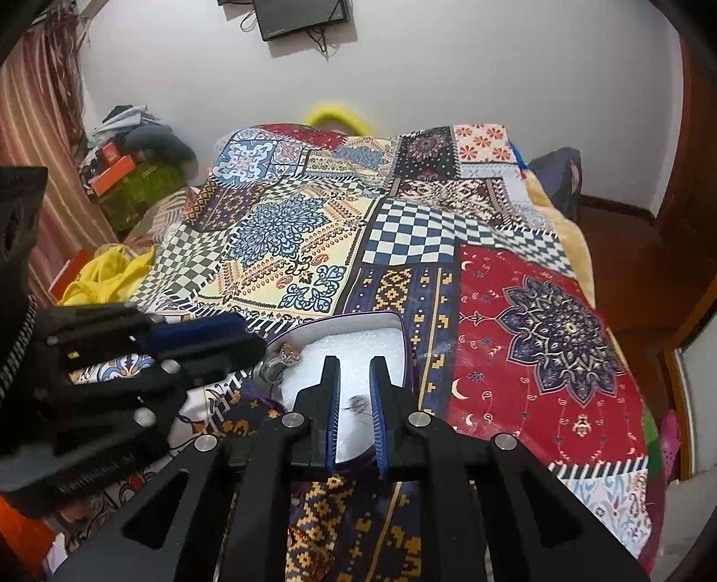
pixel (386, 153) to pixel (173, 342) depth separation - 518 millimetres
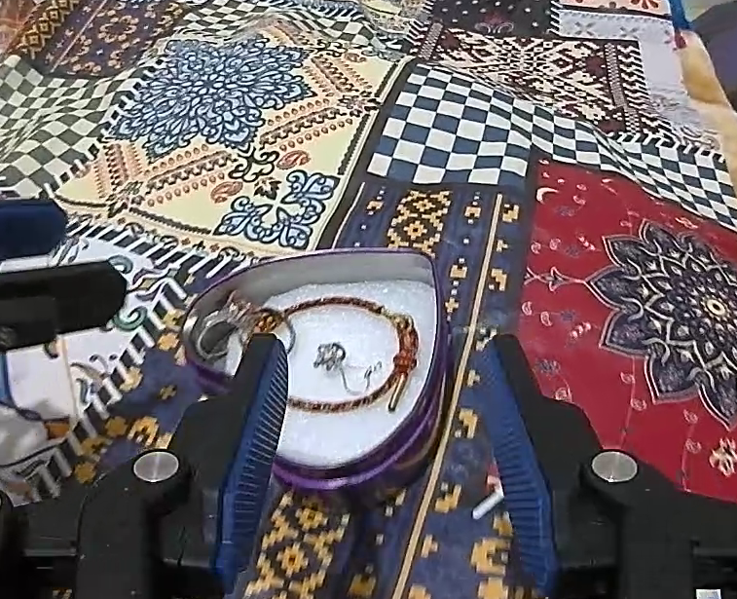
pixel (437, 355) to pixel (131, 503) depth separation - 130 millimetres
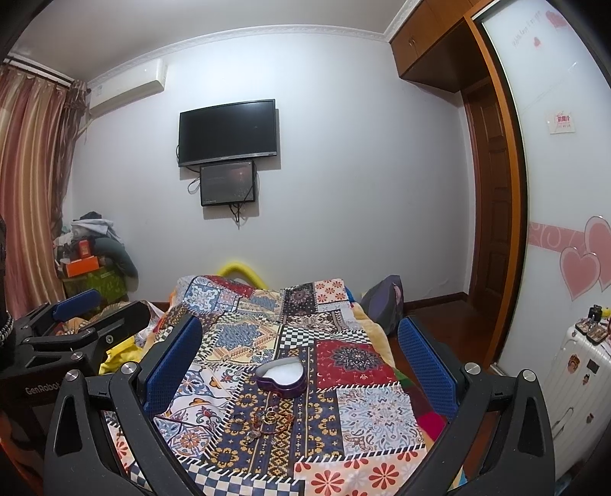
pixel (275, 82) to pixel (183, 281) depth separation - 534 millimetres
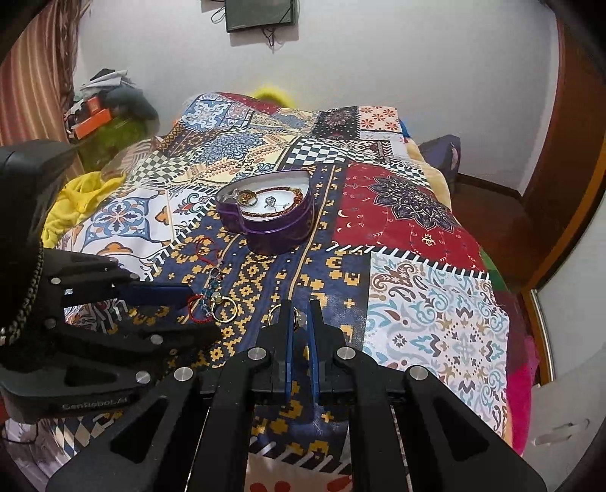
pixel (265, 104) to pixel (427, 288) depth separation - 592 millimetres
